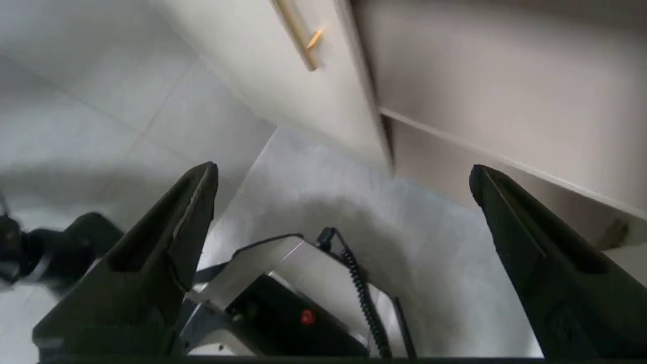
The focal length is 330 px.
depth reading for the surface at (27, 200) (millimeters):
588
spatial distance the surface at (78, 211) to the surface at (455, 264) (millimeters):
838
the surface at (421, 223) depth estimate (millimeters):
839
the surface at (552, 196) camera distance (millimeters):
650
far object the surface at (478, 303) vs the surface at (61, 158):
surface at (478, 303)
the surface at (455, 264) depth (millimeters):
793
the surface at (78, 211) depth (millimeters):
676
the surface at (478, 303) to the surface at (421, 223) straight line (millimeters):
220
